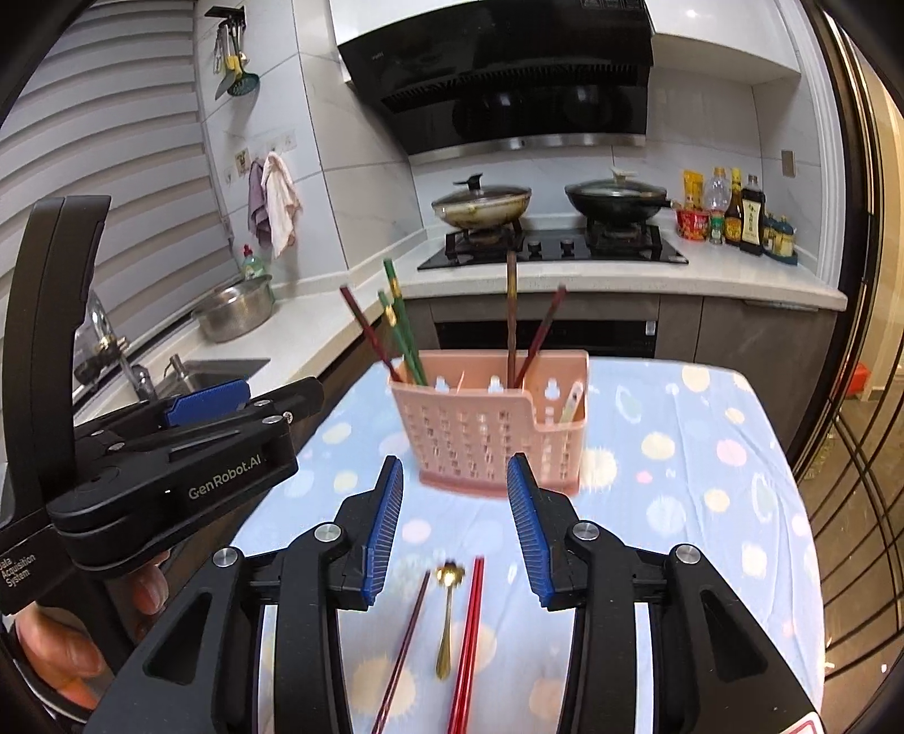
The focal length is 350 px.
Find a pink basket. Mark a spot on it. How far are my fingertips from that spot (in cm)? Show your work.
Where the fingertips would meet: pixel (457, 476), depth: about 12.9 cm
Pink basket: pixel (463, 429), depth: about 32.4 cm
Ahead = object depth - fingertip depth = 32.4 - 12.9 = 19.5 cm
Right of the fingertips: about 0.7 cm
Down from the fingertips: about 1.0 cm
Straight-line distance = sqrt(ahead^2 + right^2 + down^2) = sqrt(19.5^2 + 0.7^2 + 1.0^2) = 19.5 cm
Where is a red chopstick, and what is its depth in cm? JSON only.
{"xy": [394, 373], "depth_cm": 33.9}
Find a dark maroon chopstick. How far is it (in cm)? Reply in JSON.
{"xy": [560, 294], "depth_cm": 29.9}
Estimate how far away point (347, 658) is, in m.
0.230
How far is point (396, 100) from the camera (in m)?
0.856
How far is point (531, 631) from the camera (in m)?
0.236
